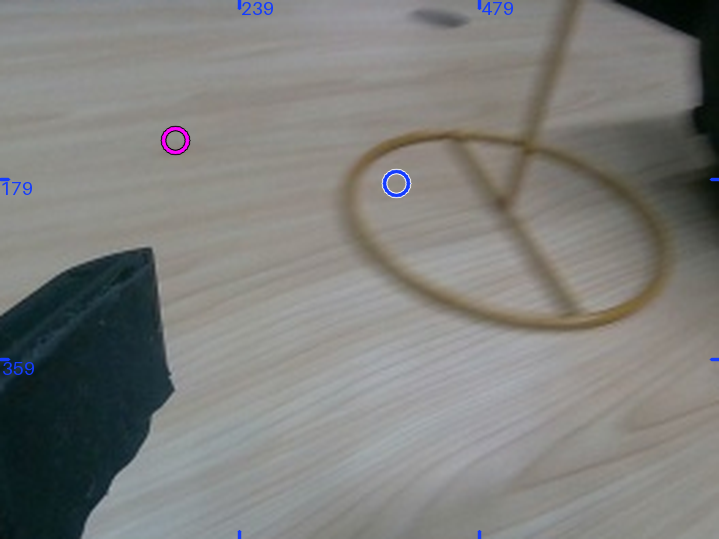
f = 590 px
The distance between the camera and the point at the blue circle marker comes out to 304 mm.
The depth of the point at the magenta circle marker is 317 mm.
